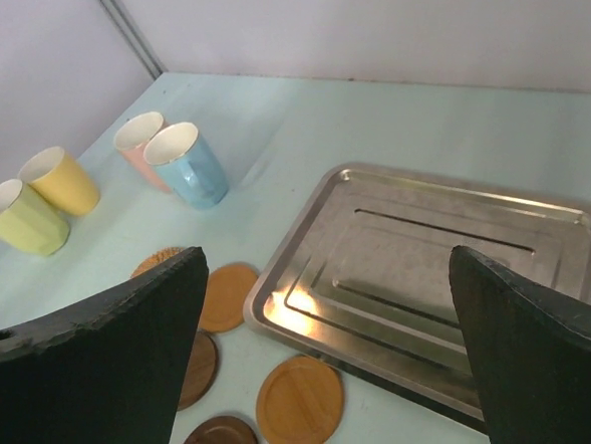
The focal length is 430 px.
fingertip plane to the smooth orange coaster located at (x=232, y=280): 0.187 m
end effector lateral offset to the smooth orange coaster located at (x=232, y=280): 0.121 m to the left
